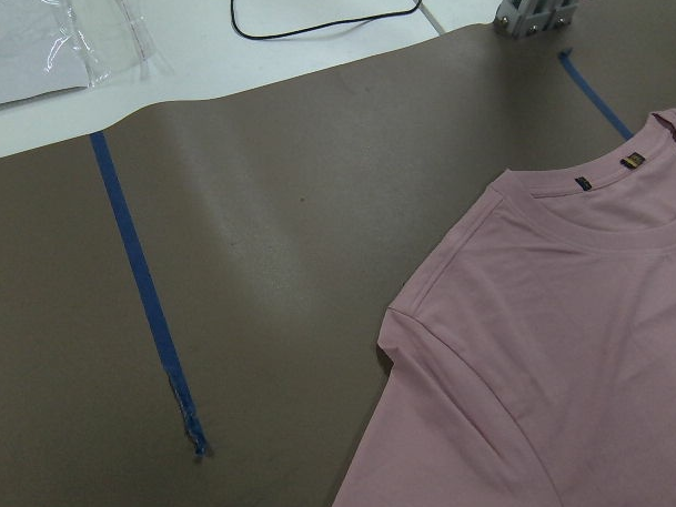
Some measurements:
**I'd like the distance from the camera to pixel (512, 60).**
About 46.7 cm from the camera.

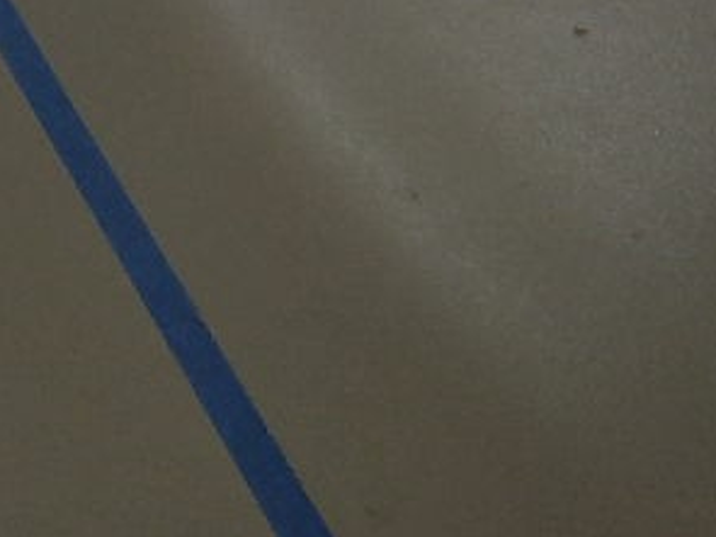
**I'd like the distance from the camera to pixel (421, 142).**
About 27.9 cm from the camera.

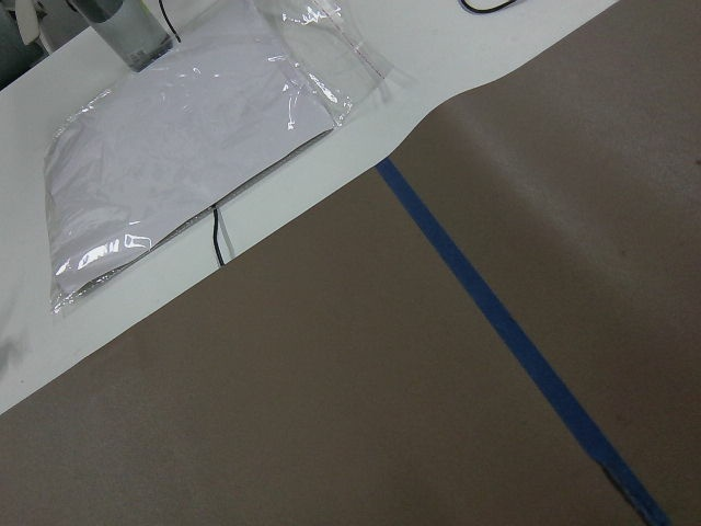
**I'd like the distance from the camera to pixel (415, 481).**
About 22.7 cm from the camera.

